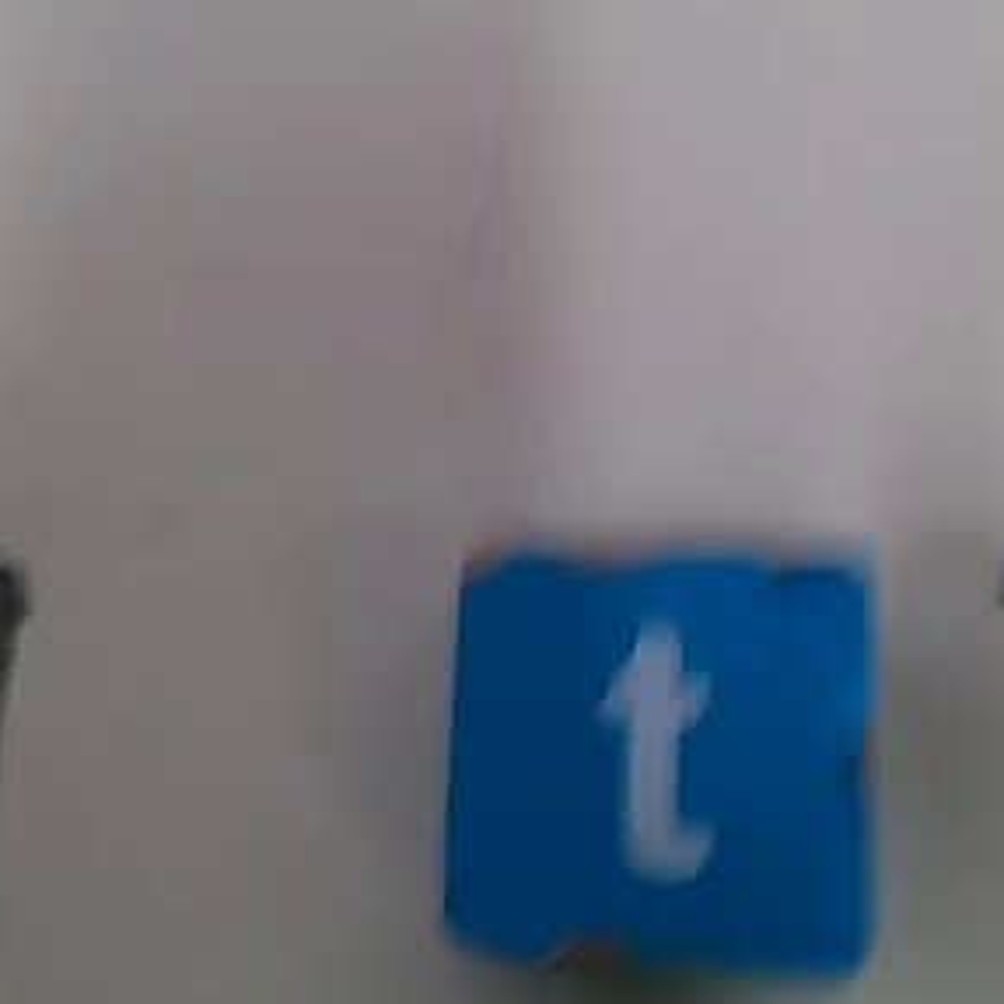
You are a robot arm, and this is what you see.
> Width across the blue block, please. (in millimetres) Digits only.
29
